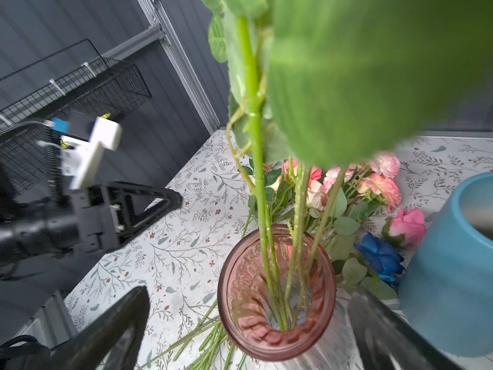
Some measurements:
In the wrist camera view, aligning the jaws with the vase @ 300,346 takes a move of 3.3 cm right and 6.9 cm down.
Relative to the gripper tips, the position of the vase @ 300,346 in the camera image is lower.
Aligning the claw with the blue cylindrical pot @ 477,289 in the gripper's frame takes 17.2 cm right and 5.2 cm down.
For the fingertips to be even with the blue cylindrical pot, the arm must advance 4.6 cm.
